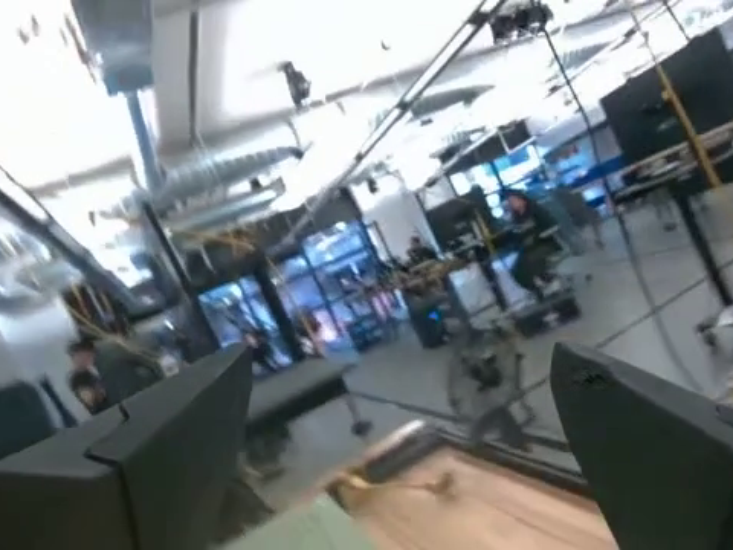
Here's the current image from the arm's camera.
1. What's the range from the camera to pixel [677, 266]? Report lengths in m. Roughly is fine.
4.5 m
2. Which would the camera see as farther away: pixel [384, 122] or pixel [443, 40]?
pixel [384, 122]
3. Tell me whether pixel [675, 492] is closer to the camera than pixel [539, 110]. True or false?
true
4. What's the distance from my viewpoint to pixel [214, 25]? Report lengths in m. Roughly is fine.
3.2 m
